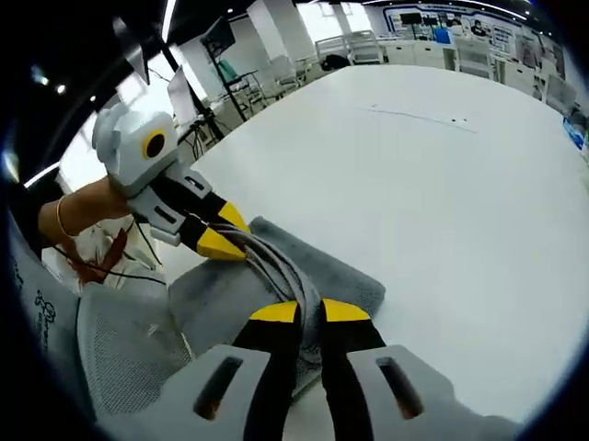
Q: hey which is further back, the point at (295,56) or the point at (271,271)
Use a full sentence.
A: Between the point at (295,56) and the point at (271,271), the object deeper in the scene is the point at (295,56).
Q: how far between the point at (179,163) and the point at (233,288)
No need to be exact. Use a full sentence.
A: Going straight from the point at (179,163) to the point at (233,288) covers 15 centimetres.
Q: hey which is further back, the point at (233,288) or the point at (203,73)
Use a full sentence.
A: Of the point at (233,288) and the point at (203,73), the camera is farther from the point at (203,73).
Q: At what distance from the camera does the point at (179,163) appear? No need to be exact. Use a full sentence.
A: The photo places the point at (179,163) at a depth of 18 centimetres.
Q: is the point at (280,205) further away than 20 centimetres from cam
Write 1 for yes and 0 for no.
A: 1
Q: Along the viewing direction, how far away is the point at (250,306)? No need to be exact. Use a full sentence.
A: Relative to the camera, the point at (250,306) sits at a depth of 17 centimetres.
